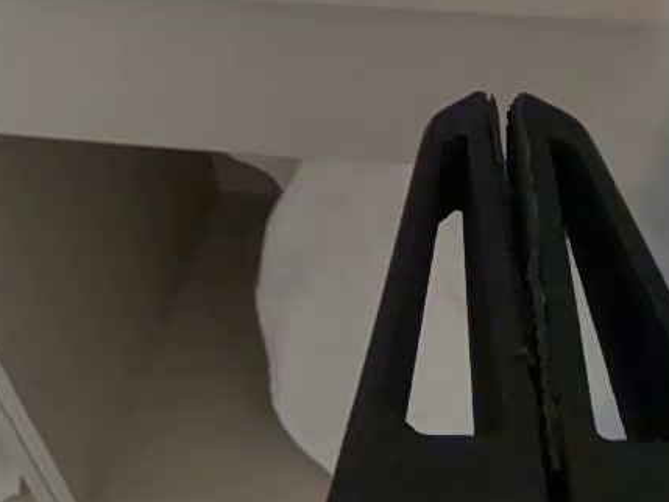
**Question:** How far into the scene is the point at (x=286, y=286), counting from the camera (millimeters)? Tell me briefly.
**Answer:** 656 mm from the camera.

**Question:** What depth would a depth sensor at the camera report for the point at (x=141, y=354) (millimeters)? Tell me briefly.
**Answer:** About 836 mm.

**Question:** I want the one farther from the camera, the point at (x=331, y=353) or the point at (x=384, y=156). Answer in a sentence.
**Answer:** My answer is the point at (x=331, y=353).

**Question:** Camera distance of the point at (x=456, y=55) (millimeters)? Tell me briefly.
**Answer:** 375 mm from the camera.

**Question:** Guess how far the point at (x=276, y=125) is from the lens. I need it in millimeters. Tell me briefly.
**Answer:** 426 mm.

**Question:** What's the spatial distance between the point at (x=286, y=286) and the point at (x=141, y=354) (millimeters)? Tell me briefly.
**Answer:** Somewhere around 225 mm.

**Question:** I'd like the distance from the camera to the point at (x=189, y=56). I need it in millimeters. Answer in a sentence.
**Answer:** It's about 403 mm away.

